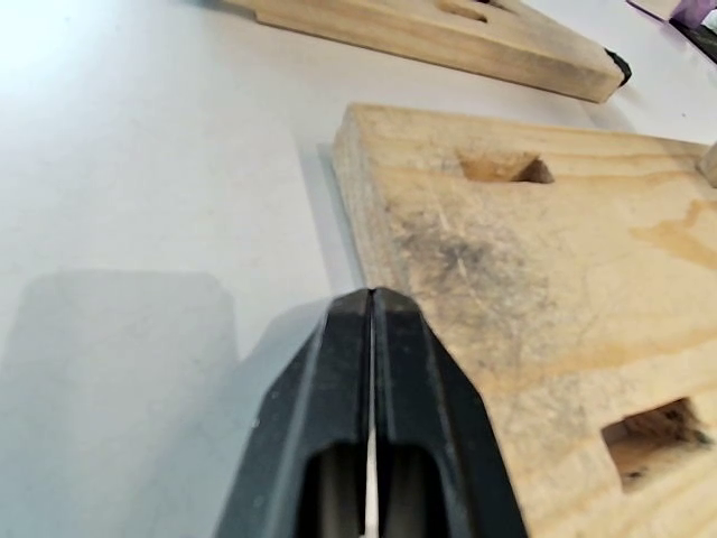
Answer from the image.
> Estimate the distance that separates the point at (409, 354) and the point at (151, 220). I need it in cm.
8.5
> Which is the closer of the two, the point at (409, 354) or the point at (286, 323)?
point at (409, 354)
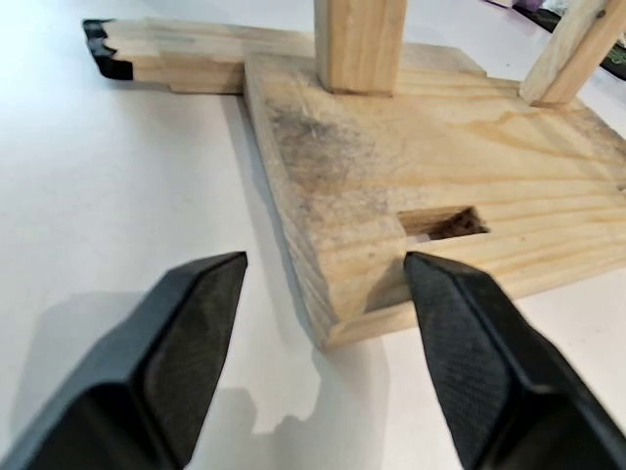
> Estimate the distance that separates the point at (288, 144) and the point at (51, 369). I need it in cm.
10.5
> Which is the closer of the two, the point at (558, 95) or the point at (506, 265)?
point at (506, 265)
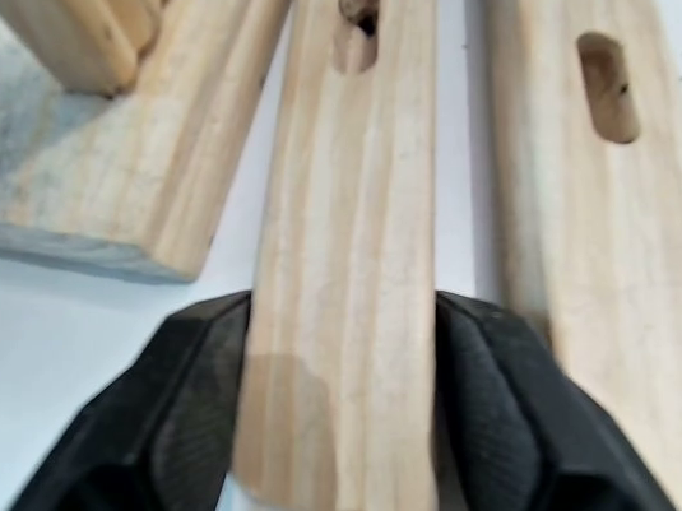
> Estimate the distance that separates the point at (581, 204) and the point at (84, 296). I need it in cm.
12.7
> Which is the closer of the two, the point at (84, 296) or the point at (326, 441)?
point at (326, 441)
